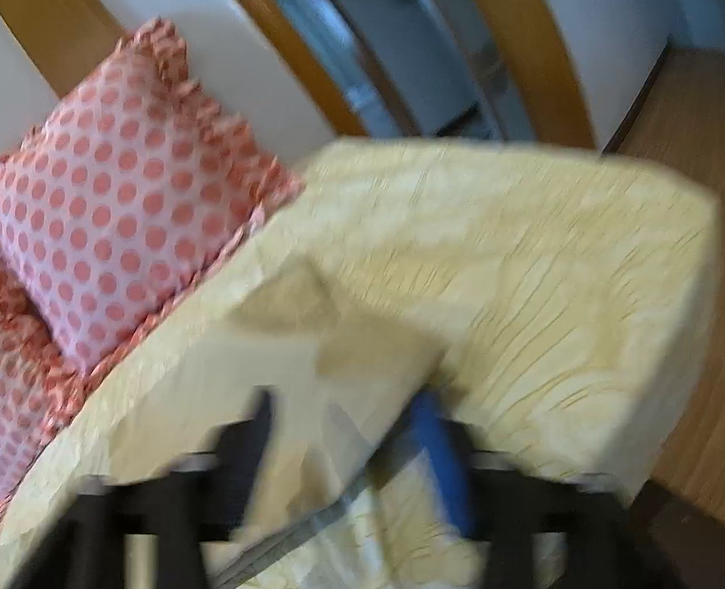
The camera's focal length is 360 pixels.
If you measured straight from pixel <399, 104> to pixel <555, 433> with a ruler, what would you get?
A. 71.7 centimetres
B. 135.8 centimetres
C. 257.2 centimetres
C. 257.2 centimetres
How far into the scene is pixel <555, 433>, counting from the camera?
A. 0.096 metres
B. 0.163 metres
A. 0.096 metres
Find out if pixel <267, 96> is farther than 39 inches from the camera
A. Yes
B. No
B. No
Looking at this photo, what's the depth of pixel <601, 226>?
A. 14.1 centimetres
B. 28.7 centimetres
A. 14.1 centimetres
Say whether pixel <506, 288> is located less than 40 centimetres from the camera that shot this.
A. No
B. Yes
B. Yes
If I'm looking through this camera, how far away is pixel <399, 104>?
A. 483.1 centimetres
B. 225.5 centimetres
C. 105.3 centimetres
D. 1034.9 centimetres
B. 225.5 centimetres
